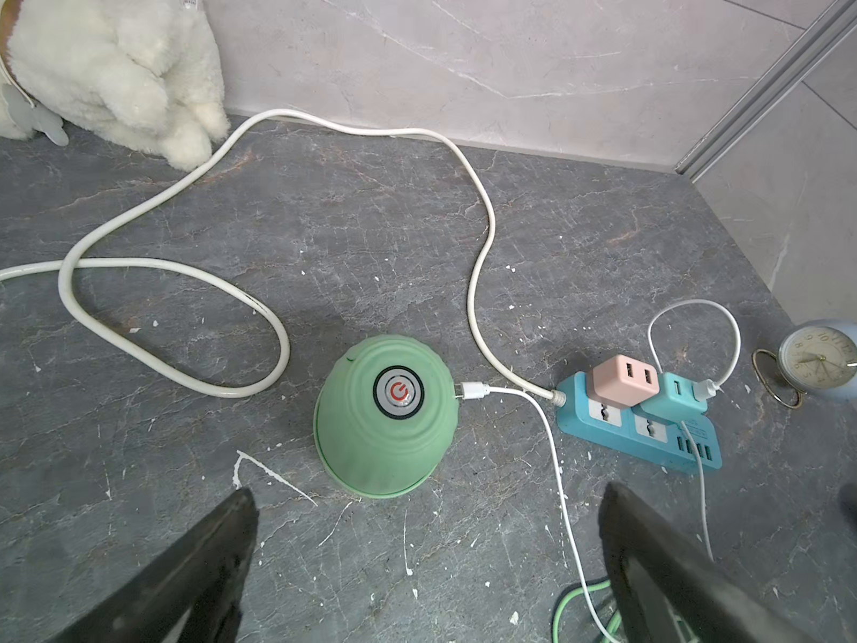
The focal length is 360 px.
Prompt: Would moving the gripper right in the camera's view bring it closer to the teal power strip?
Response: yes

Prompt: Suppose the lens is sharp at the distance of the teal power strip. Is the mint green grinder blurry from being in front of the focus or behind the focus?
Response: in front of the focus

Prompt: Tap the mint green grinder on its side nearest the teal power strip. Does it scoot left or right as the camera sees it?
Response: left

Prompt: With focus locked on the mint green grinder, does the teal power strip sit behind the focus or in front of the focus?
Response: behind the focus

